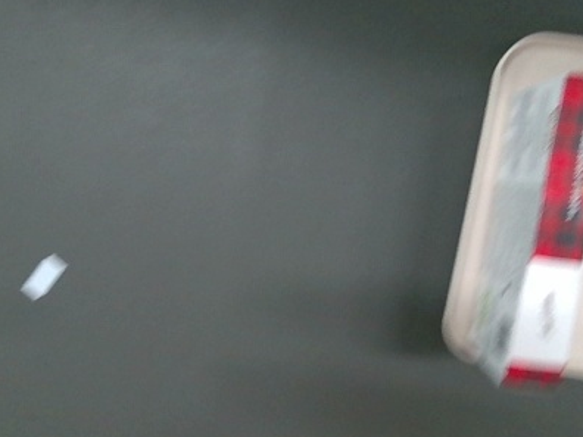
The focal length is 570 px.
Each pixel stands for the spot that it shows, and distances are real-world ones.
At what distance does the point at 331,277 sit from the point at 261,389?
0.397ft

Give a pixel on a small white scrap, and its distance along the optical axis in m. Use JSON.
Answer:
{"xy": [44, 274], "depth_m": 0.499}

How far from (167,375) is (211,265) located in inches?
4.39

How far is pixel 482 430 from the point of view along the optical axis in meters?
0.505

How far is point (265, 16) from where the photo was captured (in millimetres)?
480

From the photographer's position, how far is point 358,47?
48.2 cm

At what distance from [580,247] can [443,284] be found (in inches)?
4.97

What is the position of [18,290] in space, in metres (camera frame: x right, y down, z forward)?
(-0.249, 0.065, 0.501)

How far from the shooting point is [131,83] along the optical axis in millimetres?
485

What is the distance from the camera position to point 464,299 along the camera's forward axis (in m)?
0.493

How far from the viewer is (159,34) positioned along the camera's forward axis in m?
0.482

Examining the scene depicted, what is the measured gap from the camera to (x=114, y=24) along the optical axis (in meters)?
0.482

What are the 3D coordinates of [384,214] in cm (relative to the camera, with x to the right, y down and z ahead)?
(7.8, -0.3, 49.2)

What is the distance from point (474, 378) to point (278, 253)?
0.206 m

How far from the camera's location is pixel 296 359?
1.649 ft
